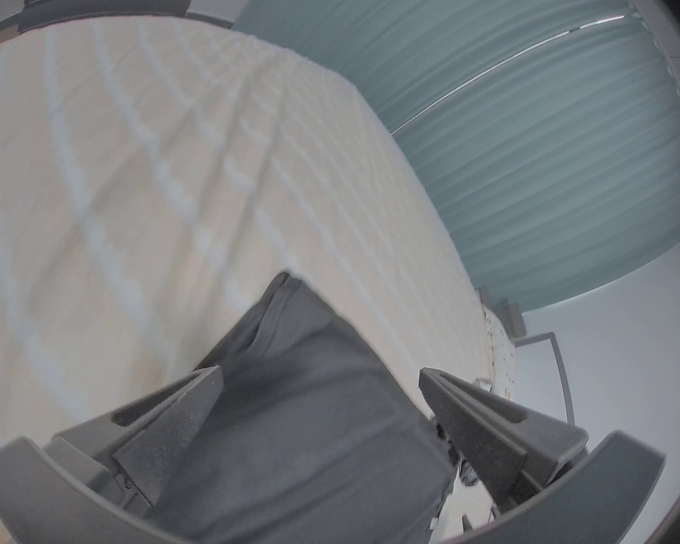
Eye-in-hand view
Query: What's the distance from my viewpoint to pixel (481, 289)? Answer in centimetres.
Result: 160.3 centimetres.
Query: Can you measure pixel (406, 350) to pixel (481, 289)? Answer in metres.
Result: 1.626 metres.
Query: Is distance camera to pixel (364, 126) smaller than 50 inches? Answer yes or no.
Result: Yes.
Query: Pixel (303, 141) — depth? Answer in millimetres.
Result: 333 millimetres.
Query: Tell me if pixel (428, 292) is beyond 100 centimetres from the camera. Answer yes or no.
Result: No.
